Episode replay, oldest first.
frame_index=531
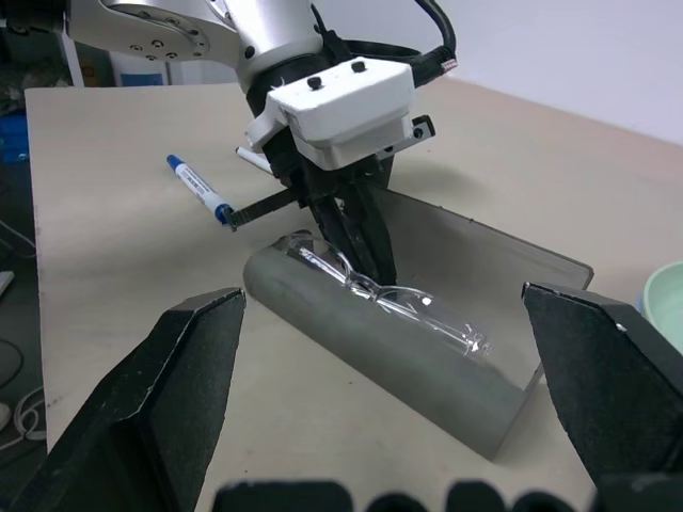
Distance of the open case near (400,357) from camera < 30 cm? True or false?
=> true
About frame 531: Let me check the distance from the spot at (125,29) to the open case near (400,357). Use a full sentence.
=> The direct distance between the spot at (125,29) and the open case near (400,357) works out to 20.5 cm.
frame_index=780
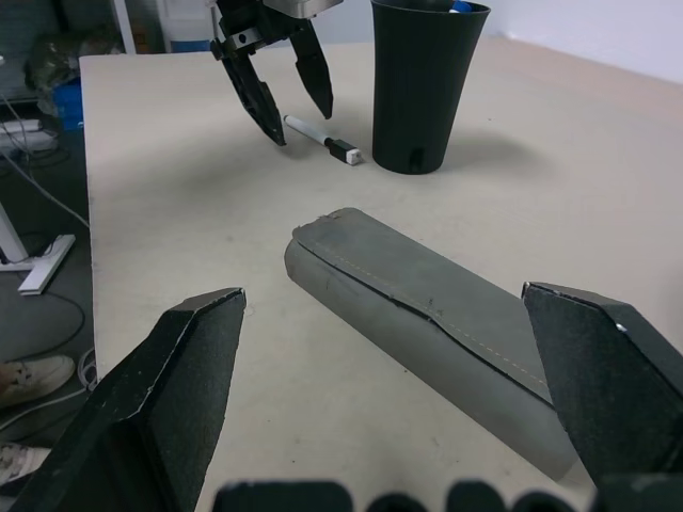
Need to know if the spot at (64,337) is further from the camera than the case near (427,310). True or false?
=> true
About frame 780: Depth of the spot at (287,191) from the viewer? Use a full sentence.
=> From the lens, the spot at (287,191) is about 30.5 cm away.
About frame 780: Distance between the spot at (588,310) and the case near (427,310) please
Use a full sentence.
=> The distance of the spot at (588,310) from the case near (427,310) is about 9.5 cm.
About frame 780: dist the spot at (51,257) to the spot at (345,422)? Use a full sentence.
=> The estimated distance from the spot at (345,422) to the spot at (51,257) is 152.5 cm.
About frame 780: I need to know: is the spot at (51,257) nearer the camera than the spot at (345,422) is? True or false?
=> false
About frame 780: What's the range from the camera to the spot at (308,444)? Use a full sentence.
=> The spot at (308,444) is at a depth of 15.6 cm.
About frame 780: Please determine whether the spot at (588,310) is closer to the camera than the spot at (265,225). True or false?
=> true
